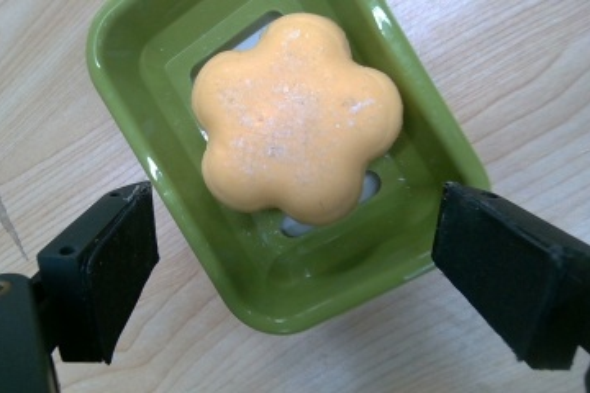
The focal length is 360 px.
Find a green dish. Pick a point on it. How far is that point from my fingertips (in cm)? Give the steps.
Where the fingertips would meet: at (290, 203), depth ≈ 11.2 cm
Green dish: at (289, 280), depth ≈ 14.1 cm
Ahead = object depth - fingertip depth = 14.1 - 11.2 = 2.9 cm
Right of the fingertips ≈ 0.2 cm
Down from the fingertips ≈ 3.1 cm
Distance = √(ahead² + right² + down²) = √(2.9² + 0.2² + 3.1²) = 4.2 cm
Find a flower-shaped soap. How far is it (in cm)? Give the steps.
Location: (299, 110)
Opposite edges: (220, 52), (358, 195)
Span in the image = √((358 - 220)² + (195 - 52)²) = 199 px
Actual span ≈ 6.1 cm
Distance = focal length · actual span / span in the image = 360 · 6.1 / 199 = 11.0 cm
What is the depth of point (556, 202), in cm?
13.1
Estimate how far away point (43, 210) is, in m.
0.180
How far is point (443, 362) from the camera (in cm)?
14.8
